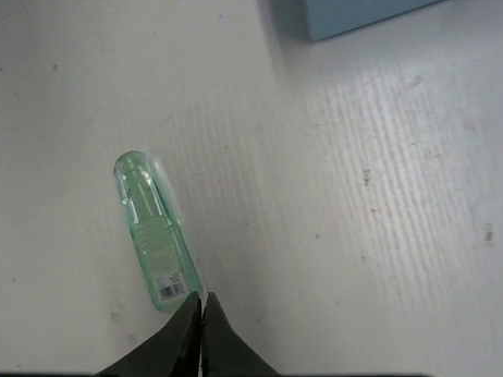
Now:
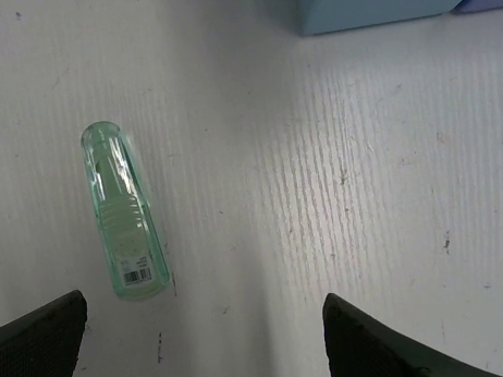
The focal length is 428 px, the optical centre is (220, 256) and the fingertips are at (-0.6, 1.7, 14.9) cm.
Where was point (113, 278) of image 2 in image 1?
[151, 293]
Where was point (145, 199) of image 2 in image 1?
[174, 218]
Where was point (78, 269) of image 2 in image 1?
[123, 286]
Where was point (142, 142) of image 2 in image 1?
[168, 165]
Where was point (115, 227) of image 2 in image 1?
[149, 246]
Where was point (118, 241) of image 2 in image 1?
[152, 259]
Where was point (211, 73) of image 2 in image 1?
[226, 92]
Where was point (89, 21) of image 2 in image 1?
[114, 62]
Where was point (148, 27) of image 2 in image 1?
[165, 59]
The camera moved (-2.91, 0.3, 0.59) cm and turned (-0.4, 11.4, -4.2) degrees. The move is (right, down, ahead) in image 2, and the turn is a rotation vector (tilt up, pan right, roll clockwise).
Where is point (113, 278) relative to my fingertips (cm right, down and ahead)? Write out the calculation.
Same point in image 1: (151, 293)
Lens distortion: small
Corrected for the turn = (151, 293) rotated by (0.4, -11.4, 4.2) degrees = (57, 283)
Parallax in x = 57 − 113 = -56 px
Pixels from centre = 57 − 220 = -163 px
Depth = (focal length × move right − pixels from centre × move ahead) / parallax = (428 × (-2.91) − (-163) × 0.59) / (-56) = (-1245.48 − (-96.17)) / (-56) = -1149.31 / (-56) = 20.5 cm
Right of the camera = (x − centre x) × depth / focal length = (113 − 220) × 20.5 / 428 = -5.1 cm
Down from the camera = (y − centre y) × depth / focal length = (278 − 256) × 20.5 / 428 = 1.1 cm
Offset = (right, down, depth) − fingertips = (-5.1, 1.1, 20.5) − (-0.6, 1.7, 14.9) = (-4.5, -0.6, 5.6) cm
Between the fingers? no
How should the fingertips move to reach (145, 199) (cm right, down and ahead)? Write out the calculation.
Same point in image 1: (174, 218)
Lens distortion: small
Corrected for the turn = (174, 218) rotated by (0.4, -11.4, 4.2) degrees = (88, 207)
Parallax in x = 88 − 145 = -57 px
Pixels from centre = 88 − 220 = -132 px
Depth = (focal length × move right − pixels from centre × move ahead) / parallax = (428 × (-2.91) − (-132) × 0.59) / (-57) = (-1245.48 − (-77.88)) / (-57) = -1167.6 / (-57) = 20.5 cm
Right of the camera = (x − centre x) × depth / focal length = (145 − 220) × 20.5 / 428 = -3.6 cm
Down from the camera = (y − centre y) × depth / focal length = (199 − 256) × 20.5 / 428 = -2.7 cm
Offset = (right, down, depth) − fingertips = (-3.6, -2.7, 20.5) − (-0.6, 1.7, 14.9) = (-3.0, -4.4, 5.6) cm
Between the fingers? no
